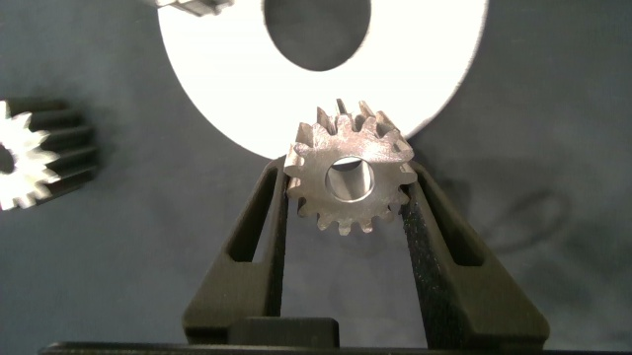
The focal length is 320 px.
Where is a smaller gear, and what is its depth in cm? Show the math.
Location: (348, 211)
Edges: (298, 213), (395, 127)
Size in the image = sqrt((395 - 298)^2 + (213 - 127)^2) = 130 px
Real size: about 4.2 cm
Distance = focal length * real size / size in the image = 320 * 4.2 / 130 = 10.3 cm
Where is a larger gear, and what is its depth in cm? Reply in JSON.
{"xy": [29, 159], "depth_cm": 14.4}
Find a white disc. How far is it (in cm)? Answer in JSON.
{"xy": [435, 80], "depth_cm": 14.7}
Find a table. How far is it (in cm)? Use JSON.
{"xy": [118, 256], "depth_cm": 18.8}
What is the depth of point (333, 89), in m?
0.15
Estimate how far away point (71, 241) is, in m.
0.19
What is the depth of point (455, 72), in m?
0.15
